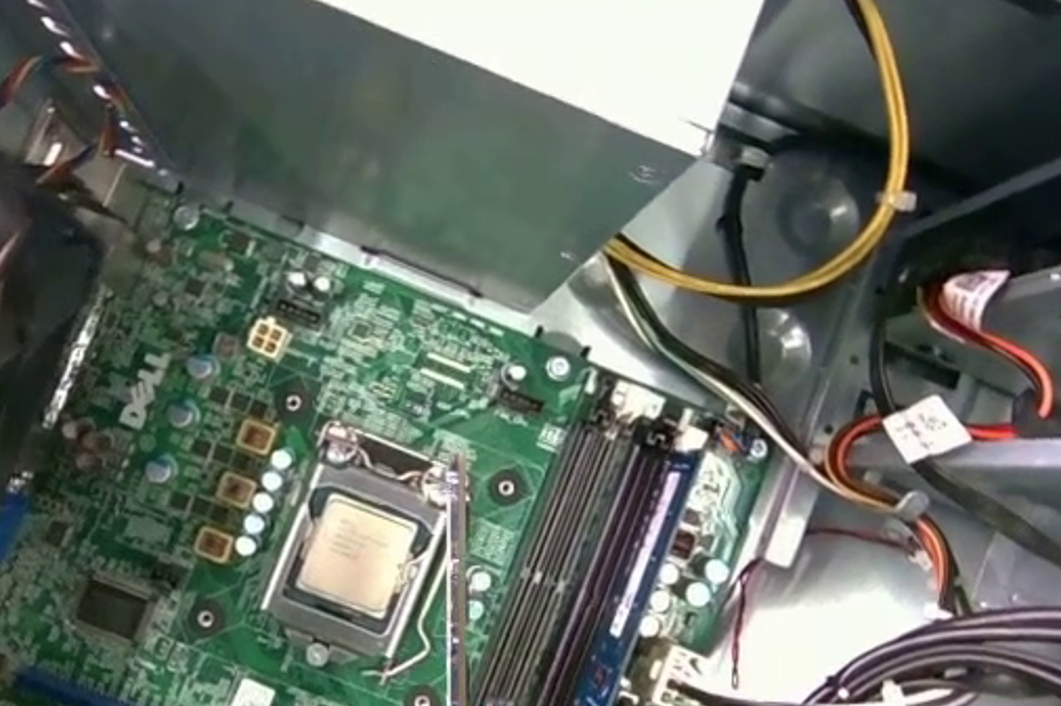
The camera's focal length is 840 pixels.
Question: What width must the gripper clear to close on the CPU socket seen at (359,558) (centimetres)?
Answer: 4.8 centimetres

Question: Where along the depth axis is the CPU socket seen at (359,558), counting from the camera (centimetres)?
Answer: 26.6 centimetres

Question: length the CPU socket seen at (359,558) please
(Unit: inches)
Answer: 2.6 inches

